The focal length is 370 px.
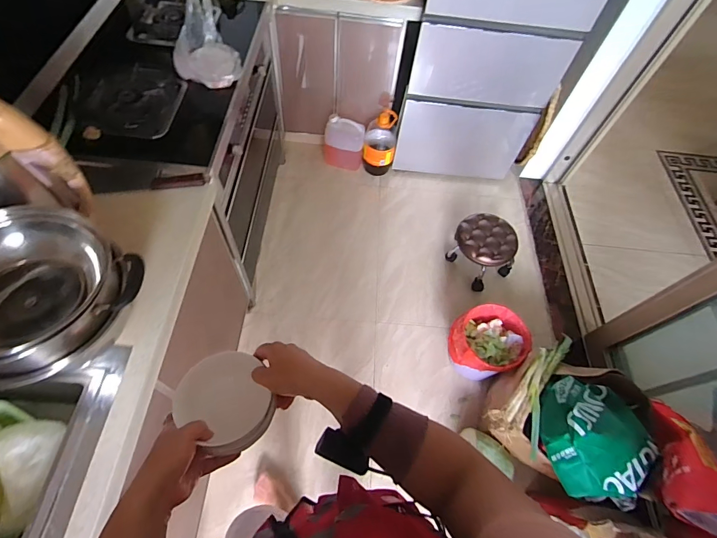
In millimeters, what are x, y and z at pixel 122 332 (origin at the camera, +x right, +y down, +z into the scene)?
(-444, 120, 703)

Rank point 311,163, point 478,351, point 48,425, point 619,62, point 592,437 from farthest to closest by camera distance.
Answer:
1. point 311,163
2. point 619,62
3. point 478,351
4. point 592,437
5. point 48,425

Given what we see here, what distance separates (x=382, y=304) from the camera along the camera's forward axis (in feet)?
5.244

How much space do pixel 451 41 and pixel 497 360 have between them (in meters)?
1.852

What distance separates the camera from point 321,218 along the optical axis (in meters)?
1.737

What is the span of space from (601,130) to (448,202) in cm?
72.5

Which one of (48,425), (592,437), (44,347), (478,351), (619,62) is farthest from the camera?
(619,62)

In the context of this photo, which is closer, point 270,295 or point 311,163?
point 270,295

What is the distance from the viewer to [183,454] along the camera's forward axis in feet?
1.435

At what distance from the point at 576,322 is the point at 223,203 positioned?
4.833 feet

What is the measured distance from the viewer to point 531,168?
1.938 m

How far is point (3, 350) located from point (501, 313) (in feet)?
4.370

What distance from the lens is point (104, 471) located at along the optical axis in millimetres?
604

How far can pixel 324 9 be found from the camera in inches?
57.34

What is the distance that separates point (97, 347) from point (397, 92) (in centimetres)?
151.5

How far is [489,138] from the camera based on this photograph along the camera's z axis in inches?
77.83

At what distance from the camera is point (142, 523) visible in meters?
0.385

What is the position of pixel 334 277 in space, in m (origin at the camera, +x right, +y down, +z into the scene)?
(-0.104, 0.038, 1.639)

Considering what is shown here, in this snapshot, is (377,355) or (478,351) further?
(377,355)

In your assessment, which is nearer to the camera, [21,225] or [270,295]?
[21,225]

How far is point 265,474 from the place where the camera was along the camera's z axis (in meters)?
1.229

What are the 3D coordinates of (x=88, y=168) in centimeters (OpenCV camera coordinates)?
(-65.6, -24.4, 90.6)

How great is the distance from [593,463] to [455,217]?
48.86 inches
